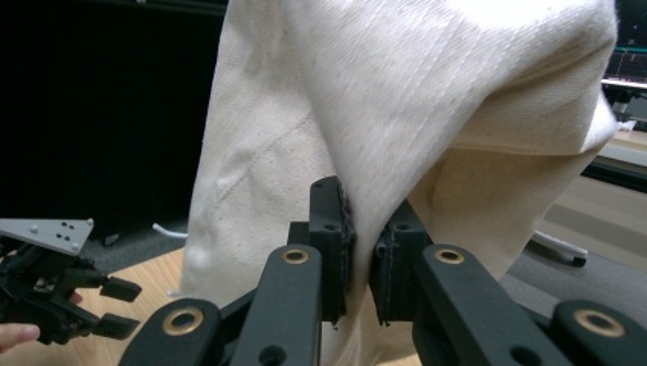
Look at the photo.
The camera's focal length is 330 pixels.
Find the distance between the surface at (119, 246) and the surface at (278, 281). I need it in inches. About 67.0 inches.
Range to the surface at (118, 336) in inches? About 14.1 inches.
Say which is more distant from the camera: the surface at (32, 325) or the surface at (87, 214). The surface at (87, 214).
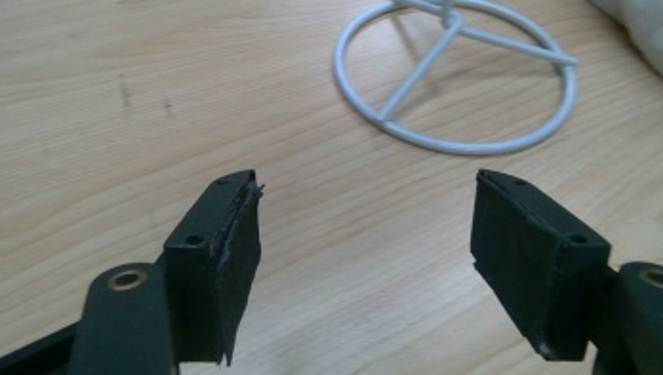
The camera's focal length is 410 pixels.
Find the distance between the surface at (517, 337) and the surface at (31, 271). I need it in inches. About 7.6 inches.
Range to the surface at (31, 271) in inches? About 6.5 inches.
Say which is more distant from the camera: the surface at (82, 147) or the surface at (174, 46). The surface at (174, 46).
